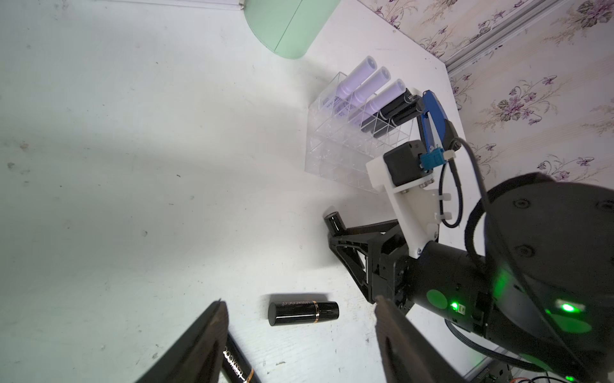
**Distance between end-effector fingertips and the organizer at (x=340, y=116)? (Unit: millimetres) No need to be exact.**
The distance separating the organizer from the fingertips is 243 millimetres.

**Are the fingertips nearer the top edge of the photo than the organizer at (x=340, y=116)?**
No.

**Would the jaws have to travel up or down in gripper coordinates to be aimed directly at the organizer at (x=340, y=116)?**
In the gripper frame, pointing straight at the organizer at (x=340, y=116) requires the gripper to move up.

